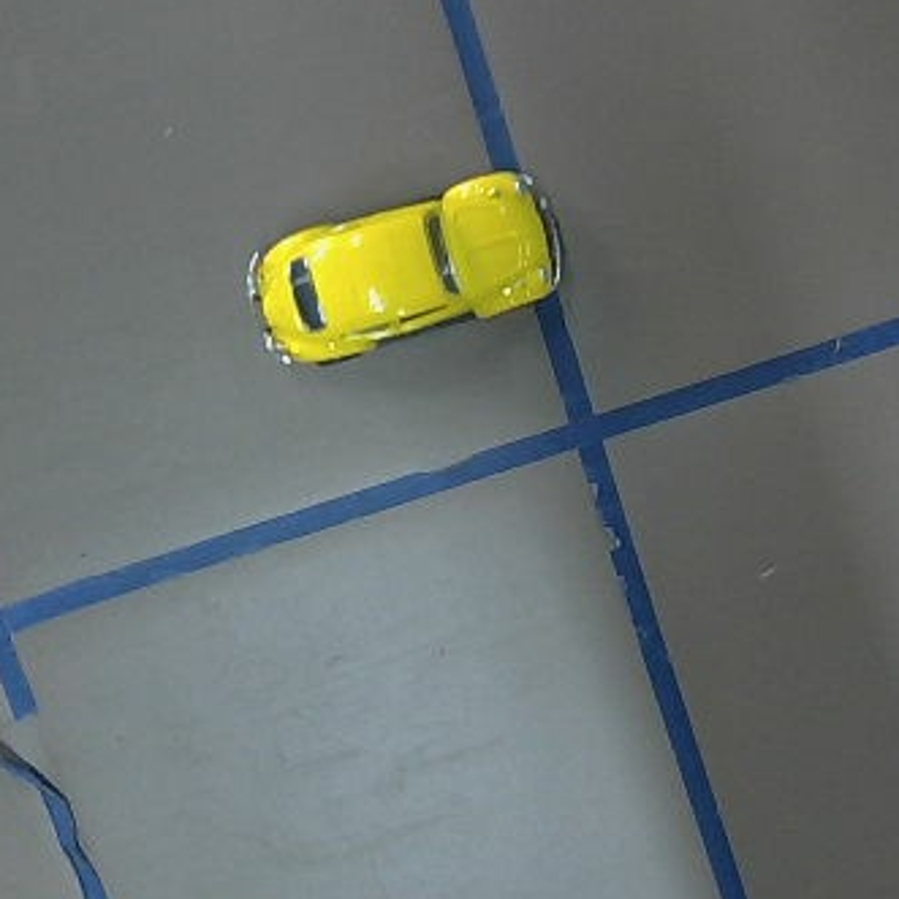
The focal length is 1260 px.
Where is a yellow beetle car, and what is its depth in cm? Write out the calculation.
Pixel: (473, 251)
Edges: (261, 314), (554, 224)
Apparent size = sqrt((554 - 261)**2 + (314 - 224)**2) = 307 px
Real size ~ 11.1 cm
Depth = focal length * real size / apparent size = 1260 * 11.1 / 307 = 45.6 cm
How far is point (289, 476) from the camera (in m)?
0.48
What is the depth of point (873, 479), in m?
0.49
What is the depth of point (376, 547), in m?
0.49
